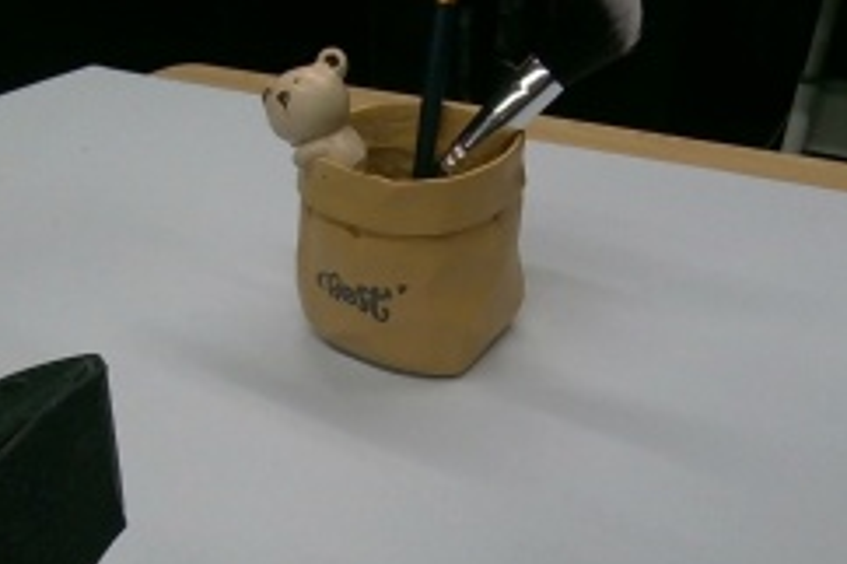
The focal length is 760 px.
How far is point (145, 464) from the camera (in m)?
0.24
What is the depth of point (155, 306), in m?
0.33
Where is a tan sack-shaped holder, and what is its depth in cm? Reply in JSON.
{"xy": [407, 243], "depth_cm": 24.1}
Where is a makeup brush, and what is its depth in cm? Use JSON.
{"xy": [596, 26], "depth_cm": 22.8}
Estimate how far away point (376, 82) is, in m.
1.62
